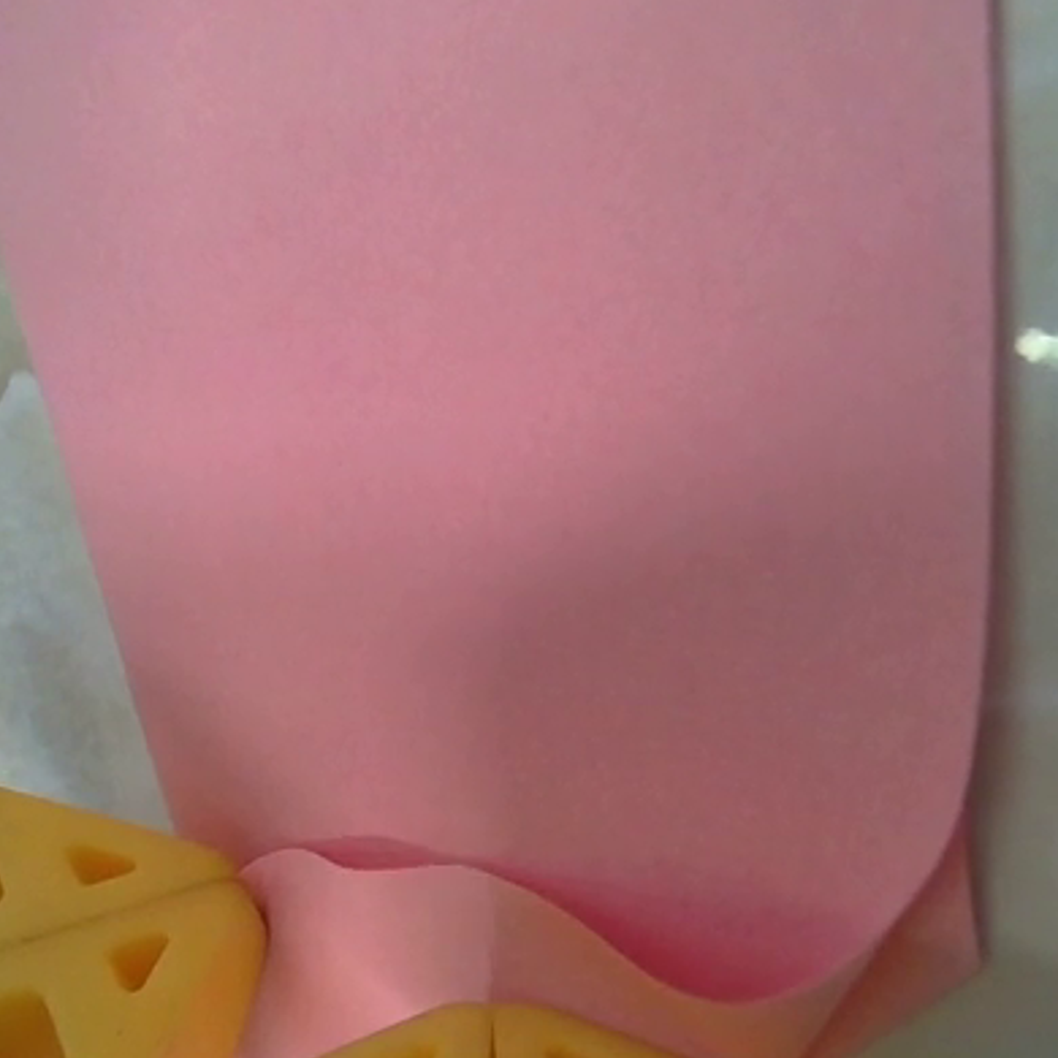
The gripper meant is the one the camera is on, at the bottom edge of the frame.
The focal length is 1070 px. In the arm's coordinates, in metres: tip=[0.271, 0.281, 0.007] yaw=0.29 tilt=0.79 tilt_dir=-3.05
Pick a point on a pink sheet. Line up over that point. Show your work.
Pink sheet: pixel (514, 354)
Spot straight below the gripper: (505, 1052)
Gap right in the image ≈ 0.004 m
Gap up in the image ≈ 0.059 m
Image right, in the arm's axes = (cos(yaw), sin(yaw)) = (cos(0.29), sin(0.29)) = (0.958, 0.286)
Image up, in the arm's axes = (-sin(yaw), cos(yaw)) = (-0.286, 0.958)
Move = gap right × image right + gap up × image up = 0.004 × (0.958, 0.286) + 0.059 × (-0.286, 0.958) = (-0.013, 0.058) m
Target = tip + move = (0.271, 0.281) + (-0.013, 0.058) = (0.258, 0.339) m
Length of the move = √((-0.013)² + 0.058²) = 0.059 m
Lined up before the move (within 0.02 m)? 0.059 ≥ 0.02, so no
